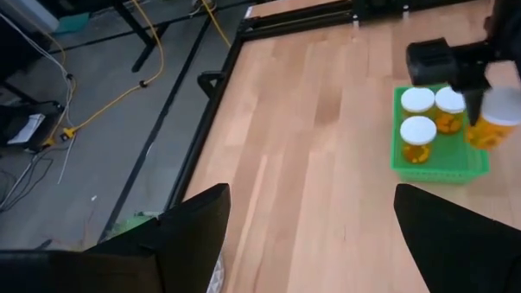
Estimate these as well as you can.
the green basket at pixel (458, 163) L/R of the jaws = Right
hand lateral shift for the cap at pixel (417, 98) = 195 millimetres to the right
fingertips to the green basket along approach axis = 281 millimetres
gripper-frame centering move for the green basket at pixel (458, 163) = 253 millimetres to the right / 105 millimetres down
